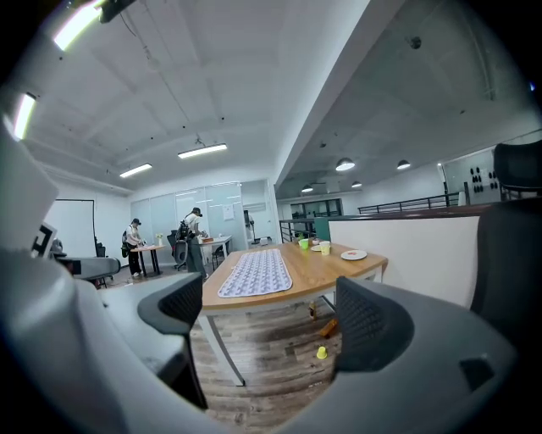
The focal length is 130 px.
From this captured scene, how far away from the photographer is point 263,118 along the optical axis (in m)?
3.036

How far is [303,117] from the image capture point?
144.8cm

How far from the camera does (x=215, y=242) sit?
2.860 m

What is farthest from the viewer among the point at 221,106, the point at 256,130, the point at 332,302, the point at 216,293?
the point at 256,130

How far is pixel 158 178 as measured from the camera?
3849 millimetres

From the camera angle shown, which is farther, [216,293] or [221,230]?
[221,230]

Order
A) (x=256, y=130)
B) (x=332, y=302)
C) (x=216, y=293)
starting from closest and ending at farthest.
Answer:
(x=216, y=293)
(x=332, y=302)
(x=256, y=130)

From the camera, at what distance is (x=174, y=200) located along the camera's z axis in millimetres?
3929

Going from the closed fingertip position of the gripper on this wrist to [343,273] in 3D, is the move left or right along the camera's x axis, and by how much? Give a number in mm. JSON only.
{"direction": "right", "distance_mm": 396}

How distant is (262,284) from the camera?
0.606 metres

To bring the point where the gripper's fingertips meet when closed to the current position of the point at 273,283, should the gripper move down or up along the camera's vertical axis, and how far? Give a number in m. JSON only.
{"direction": "down", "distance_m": 0.301}

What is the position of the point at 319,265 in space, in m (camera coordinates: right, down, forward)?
(0.318, 0.320, 0.723)

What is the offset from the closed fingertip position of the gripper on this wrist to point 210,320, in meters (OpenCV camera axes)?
(-0.282, 0.483, 0.390)

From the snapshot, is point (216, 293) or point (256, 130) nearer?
point (216, 293)

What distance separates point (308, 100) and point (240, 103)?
2.169 metres

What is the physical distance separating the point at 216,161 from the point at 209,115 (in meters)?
1.683

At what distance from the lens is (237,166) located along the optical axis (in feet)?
13.900

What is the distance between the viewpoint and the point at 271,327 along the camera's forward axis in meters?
1.125

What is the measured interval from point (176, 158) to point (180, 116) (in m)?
1.843

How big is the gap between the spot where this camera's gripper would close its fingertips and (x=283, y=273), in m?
0.665

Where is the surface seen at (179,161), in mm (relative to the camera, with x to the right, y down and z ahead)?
(-3243, -1912, 3910)

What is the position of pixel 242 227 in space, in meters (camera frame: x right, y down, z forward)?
(-0.855, 0.458, 4.201)

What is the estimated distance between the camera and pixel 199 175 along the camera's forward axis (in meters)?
4.074

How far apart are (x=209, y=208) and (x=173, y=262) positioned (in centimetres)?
228.4

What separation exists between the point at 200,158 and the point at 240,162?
1472 millimetres

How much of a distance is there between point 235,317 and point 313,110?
2744 millimetres

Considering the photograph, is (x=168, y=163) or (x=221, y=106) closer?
(x=221, y=106)
